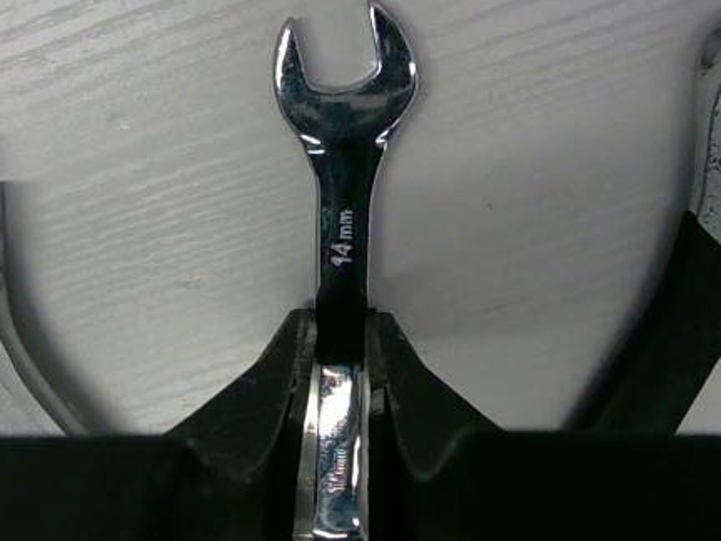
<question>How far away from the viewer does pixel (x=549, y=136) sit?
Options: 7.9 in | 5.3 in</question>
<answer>5.3 in</answer>
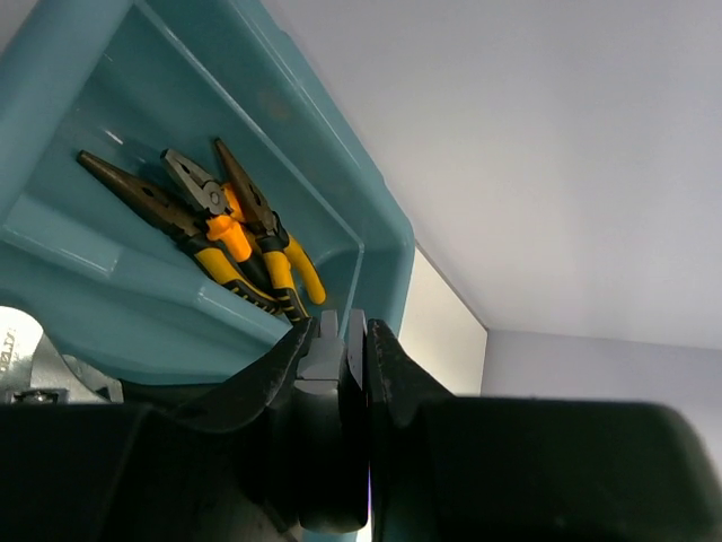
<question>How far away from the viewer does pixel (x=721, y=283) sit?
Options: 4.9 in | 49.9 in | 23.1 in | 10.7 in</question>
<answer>23.1 in</answer>
